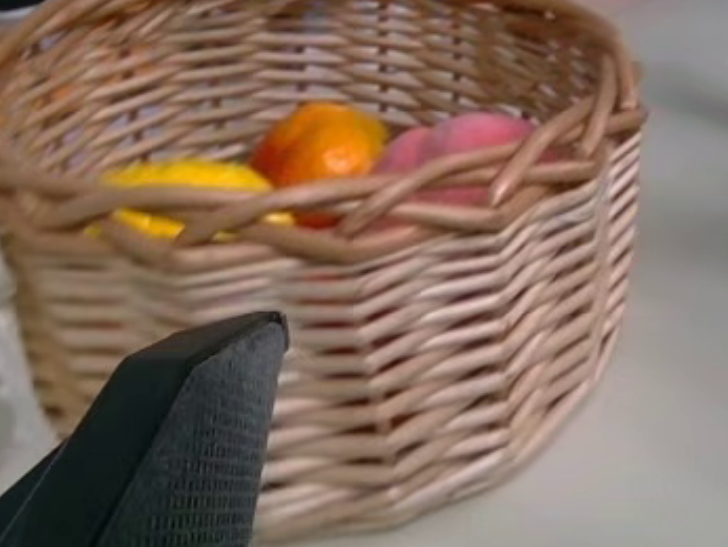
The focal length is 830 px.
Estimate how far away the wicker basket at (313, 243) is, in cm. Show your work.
Real span ≈ 15.6 cm
Endpoints: (18, 284), (637, 199)
Span in the image = sqrt((637 - 18)^2 + (284 - 199)^2) = 625 px
Depth = focal length * real span / span in the image = 830 * 15.6 / 625 = 20.7 cm
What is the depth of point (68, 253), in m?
0.17
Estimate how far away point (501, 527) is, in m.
0.21
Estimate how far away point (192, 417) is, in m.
0.07
